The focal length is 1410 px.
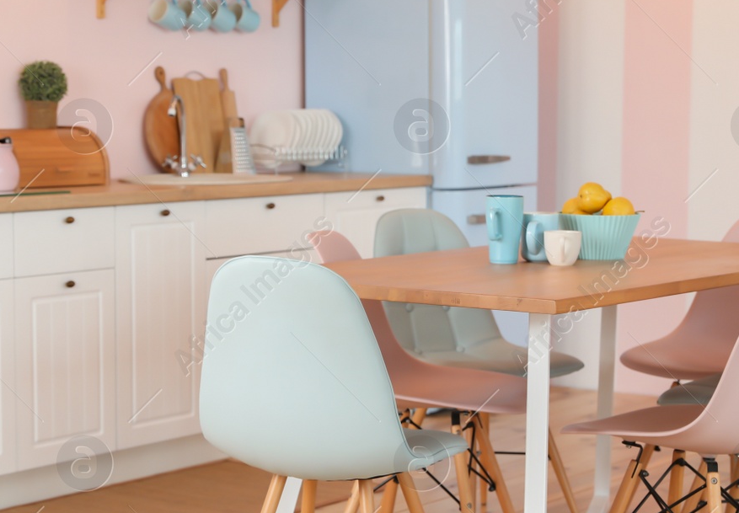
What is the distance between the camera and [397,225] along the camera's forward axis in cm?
365

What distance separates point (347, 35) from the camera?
5.45m

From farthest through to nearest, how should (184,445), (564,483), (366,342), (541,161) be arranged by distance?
(541,161)
(184,445)
(564,483)
(366,342)

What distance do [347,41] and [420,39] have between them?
1.16ft

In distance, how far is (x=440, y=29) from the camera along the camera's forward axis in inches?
204

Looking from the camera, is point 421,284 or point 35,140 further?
point 35,140

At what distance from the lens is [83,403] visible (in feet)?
13.0

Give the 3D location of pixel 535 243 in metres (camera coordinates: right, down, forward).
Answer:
(0.37, -0.03, 3.16)

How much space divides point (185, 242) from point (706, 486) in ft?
6.23

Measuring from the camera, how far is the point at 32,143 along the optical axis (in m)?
4.25

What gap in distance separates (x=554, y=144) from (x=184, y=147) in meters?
1.78

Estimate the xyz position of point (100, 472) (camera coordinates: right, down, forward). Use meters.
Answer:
(-0.80, 0.64, 4.12)

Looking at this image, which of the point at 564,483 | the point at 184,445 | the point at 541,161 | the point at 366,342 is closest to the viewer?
the point at 366,342

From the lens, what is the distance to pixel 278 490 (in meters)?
2.66

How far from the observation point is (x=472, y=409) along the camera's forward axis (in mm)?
3158

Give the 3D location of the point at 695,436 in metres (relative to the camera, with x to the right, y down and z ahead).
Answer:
(0.63, 0.35, 2.77)

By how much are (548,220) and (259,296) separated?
97 cm

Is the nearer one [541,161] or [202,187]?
[202,187]

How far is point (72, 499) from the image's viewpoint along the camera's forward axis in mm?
3981

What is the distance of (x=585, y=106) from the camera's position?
5840 mm

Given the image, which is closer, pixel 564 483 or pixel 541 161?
pixel 564 483

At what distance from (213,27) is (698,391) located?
2437 millimetres

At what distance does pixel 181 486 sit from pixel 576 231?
1.62 m
